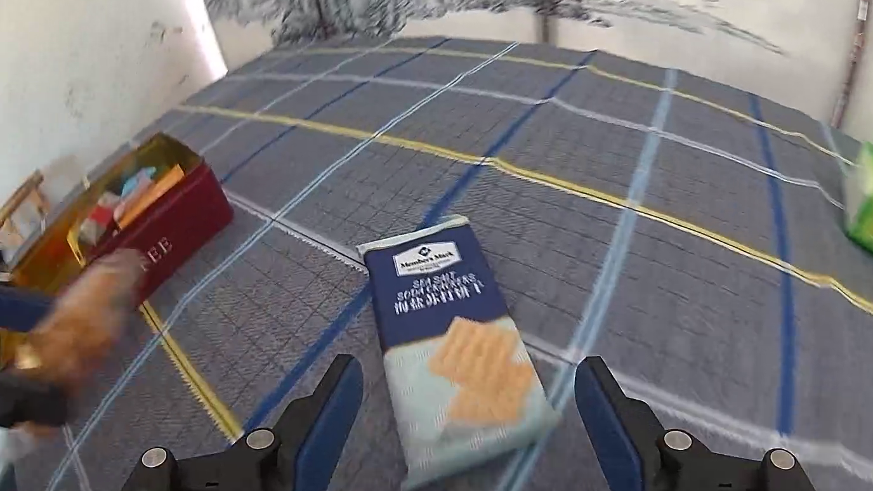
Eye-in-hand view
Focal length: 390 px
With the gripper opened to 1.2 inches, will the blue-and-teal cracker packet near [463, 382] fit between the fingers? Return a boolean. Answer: False
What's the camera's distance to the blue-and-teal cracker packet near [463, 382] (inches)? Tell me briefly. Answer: 5.4 inches, roughly.
